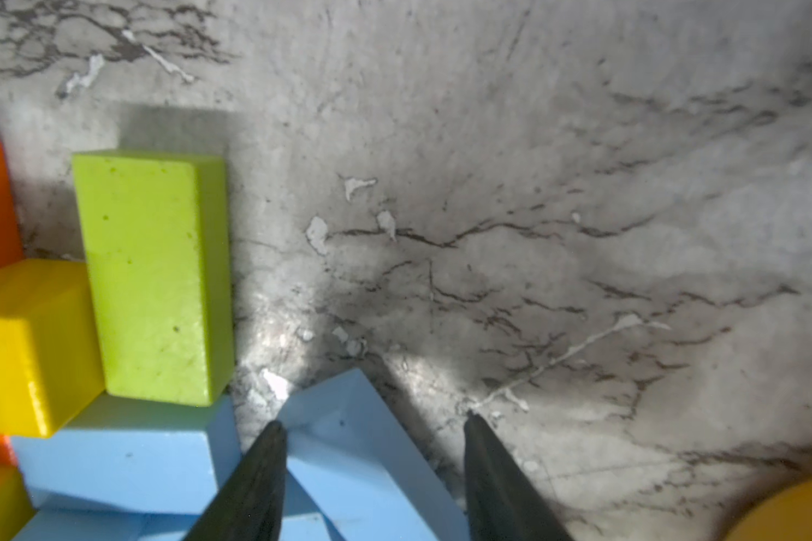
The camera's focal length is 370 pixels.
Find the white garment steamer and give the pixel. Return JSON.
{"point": null}

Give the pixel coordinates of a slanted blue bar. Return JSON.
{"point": [365, 465]}

